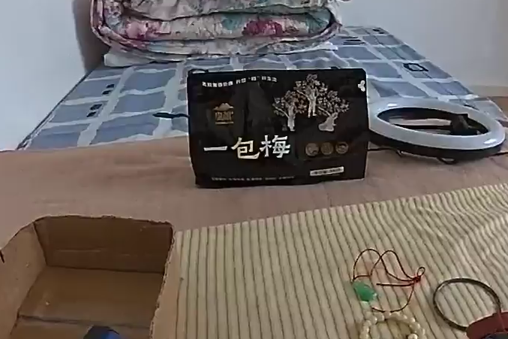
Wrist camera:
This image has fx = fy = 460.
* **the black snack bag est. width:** 14.8 centimetres
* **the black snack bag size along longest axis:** 23.2 centimetres
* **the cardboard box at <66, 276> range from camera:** 43.5 centimetres
